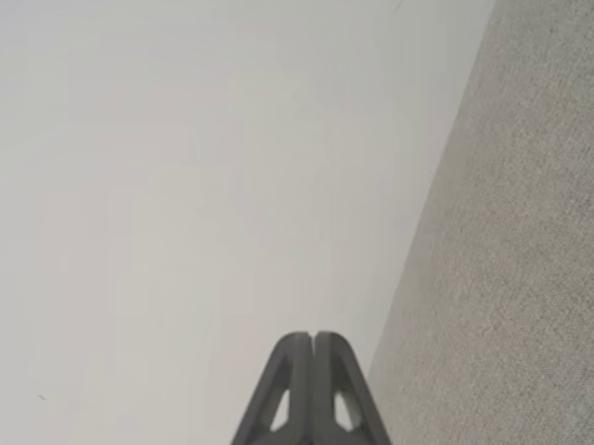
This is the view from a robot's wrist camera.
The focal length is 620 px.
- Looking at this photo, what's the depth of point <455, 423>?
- About 29.0 centimetres from the camera.
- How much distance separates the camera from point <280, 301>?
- Close to 62.1 centimetres.
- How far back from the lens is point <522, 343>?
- It's 24.3 centimetres away.
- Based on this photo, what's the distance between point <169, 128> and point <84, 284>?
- Close to 17.2 centimetres.
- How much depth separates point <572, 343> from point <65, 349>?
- Roughly 39.6 centimetres farther from the camera.
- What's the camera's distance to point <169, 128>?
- Somewhere near 53.6 centimetres.
